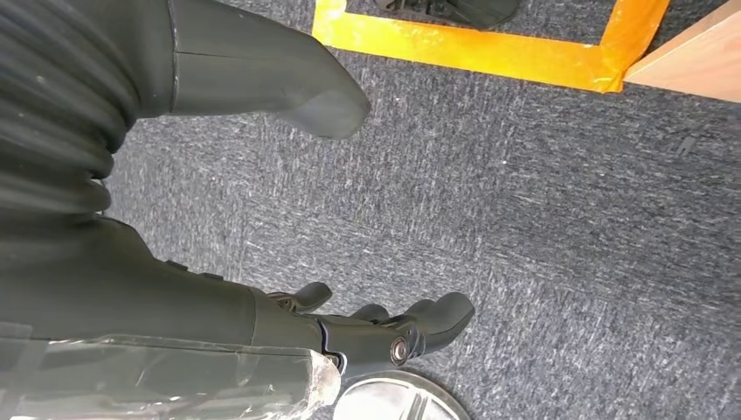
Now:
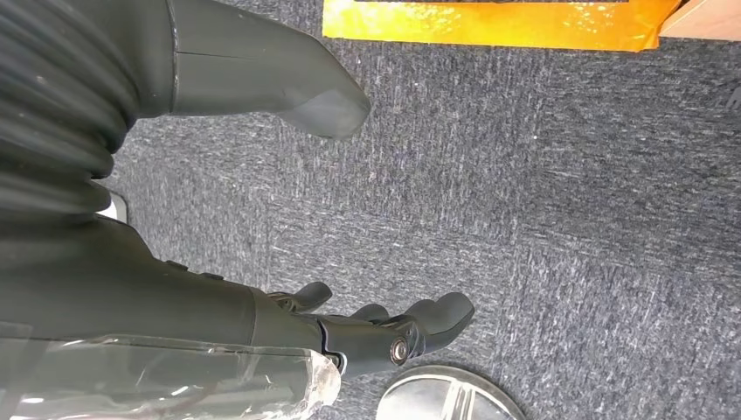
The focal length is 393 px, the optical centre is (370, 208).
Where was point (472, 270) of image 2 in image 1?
[436, 282]
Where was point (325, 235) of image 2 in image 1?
[299, 236]
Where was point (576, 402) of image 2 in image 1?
[522, 414]
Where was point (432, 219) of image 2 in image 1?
[402, 230]
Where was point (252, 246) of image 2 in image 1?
[227, 239]
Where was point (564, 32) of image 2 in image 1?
[539, 67]
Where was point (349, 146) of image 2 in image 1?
[329, 152]
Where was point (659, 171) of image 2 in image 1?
[613, 205]
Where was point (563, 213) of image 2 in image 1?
[524, 236]
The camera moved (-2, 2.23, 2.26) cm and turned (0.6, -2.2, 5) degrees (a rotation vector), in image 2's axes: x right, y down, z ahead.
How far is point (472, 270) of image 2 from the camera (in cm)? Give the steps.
Same point in image 1: (436, 282)
Lens distortion: small
With the camera's turn undone = (436, 282) rotated by (-0.6, 2.2, -5) degrees = (458, 280)
Shift in x = 458 - 472 = -14 px
Pixels from centre = 458 - 370 = 88 px
Depth = (focal length * move right - pixels from centre * move ahead) / shift = (393 * (-2) - 88 * 2.26) / (-14) = (-786 - 198.88) / (-14) = -984.88 / (-14) = 70.3 cm
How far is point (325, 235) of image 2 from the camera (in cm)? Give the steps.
Same point in image 1: (299, 236)
Lens distortion: small
With the camera's turn undone = (299, 236) rotated by (-0.6, 2.2, -5) degrees = (317, 245)
Shift in y = 245 - 235 = 10 px
Pixels from centre = 245 - 208 = 37 px
Depth = (focal length * move down - pixels from centre * move ahead) / shift = (393 * 2.23 - 37 * 2.26) / 10 = (876.39 - 83.62) / 10 = 792.77 / 10 = 79.3 cm
